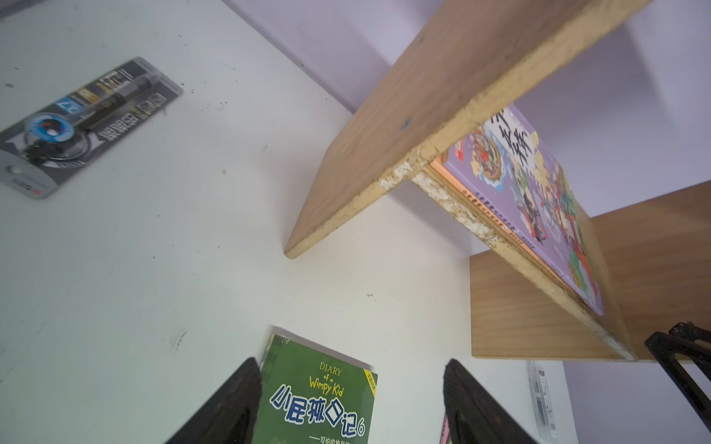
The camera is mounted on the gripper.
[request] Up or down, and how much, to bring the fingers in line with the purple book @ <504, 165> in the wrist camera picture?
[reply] Up by 3.6 centimeters
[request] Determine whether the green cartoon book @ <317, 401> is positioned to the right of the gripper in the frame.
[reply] No
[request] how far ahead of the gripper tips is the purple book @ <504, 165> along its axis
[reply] Around 14.9 centimeters
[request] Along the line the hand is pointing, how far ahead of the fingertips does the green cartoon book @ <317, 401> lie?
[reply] Around 9.9 centimeters
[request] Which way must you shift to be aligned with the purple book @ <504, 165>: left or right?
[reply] Right
